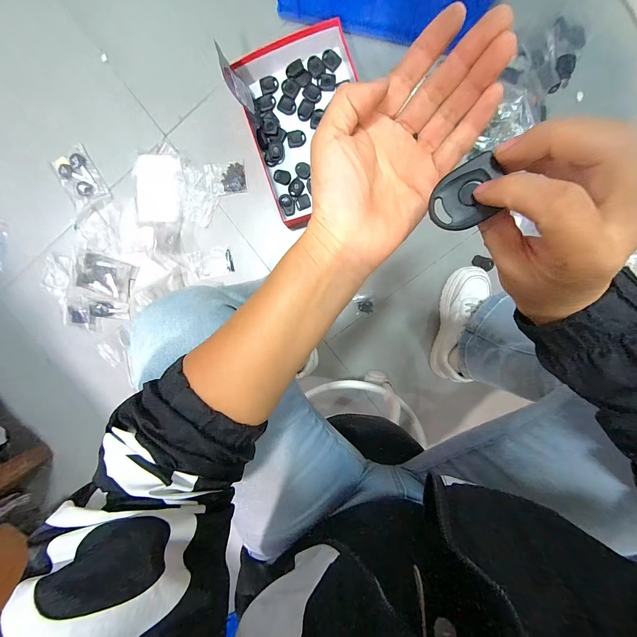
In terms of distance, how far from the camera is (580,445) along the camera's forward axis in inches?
10.30

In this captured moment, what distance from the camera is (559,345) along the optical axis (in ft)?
0.598

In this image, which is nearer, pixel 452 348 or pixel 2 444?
pixel 452 348

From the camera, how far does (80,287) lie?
2.225 ft

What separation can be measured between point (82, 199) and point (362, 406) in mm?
823

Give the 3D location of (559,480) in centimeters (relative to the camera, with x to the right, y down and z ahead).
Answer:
(23.3, 15.6, 27.0)

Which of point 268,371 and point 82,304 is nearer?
point 268,371

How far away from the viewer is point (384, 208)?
173 millimetres

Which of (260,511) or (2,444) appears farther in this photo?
(2,444)

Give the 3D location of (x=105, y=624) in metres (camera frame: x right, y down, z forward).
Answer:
(-0.086, 0.124, 0.113)

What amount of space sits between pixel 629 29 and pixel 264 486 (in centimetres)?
100.2

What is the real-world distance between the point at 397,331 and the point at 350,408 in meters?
0.221

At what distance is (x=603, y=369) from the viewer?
16.7 centimetres

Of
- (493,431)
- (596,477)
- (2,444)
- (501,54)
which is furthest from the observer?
(2,444)

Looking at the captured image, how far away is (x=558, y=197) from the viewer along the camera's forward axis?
4.53 inches

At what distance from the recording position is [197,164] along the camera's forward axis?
629 mm

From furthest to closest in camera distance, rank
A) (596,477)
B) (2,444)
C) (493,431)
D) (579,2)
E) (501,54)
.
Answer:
(2,444)
(579,2)
(493,431)
(596,477)
(501,54)

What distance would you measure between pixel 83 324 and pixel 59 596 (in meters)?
0.731

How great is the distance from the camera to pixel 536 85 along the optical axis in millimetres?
537

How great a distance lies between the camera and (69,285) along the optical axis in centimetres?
68.1

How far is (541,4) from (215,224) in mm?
780

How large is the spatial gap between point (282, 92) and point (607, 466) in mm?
778

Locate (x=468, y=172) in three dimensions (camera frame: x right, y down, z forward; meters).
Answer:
(0.080, -0.079, 0.150)
